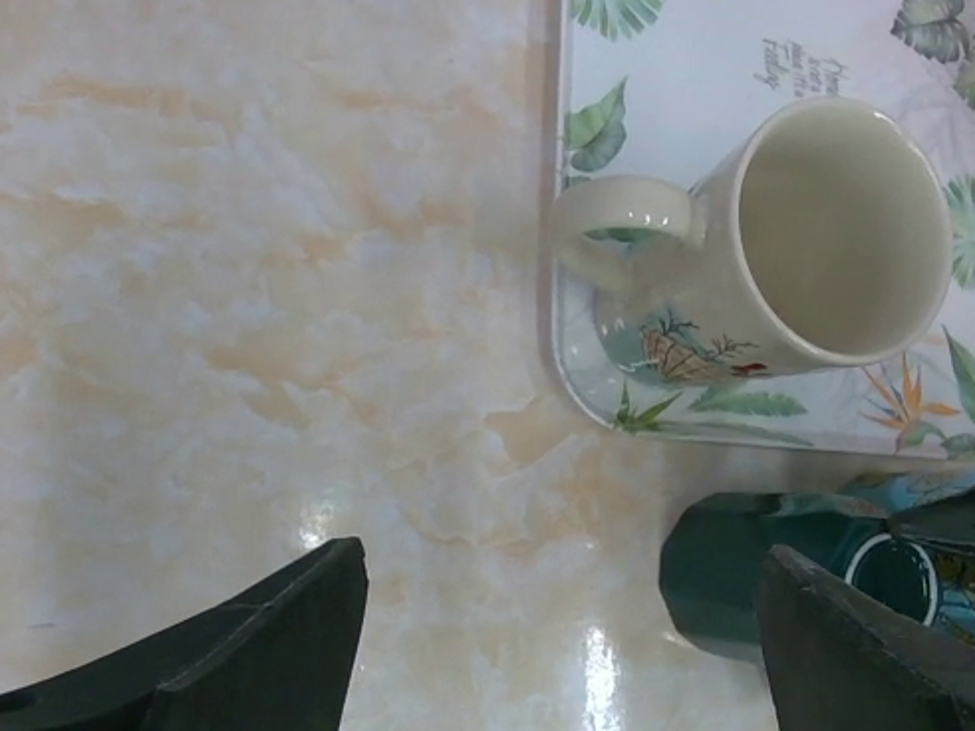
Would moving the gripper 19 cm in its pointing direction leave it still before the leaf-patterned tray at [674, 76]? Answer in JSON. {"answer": true}
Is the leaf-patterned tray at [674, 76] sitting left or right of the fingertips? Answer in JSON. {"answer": "right"}
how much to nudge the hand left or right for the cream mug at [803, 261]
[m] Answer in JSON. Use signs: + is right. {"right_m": 0.104}
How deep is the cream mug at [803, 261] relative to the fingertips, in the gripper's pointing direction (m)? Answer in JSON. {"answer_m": 0.197}
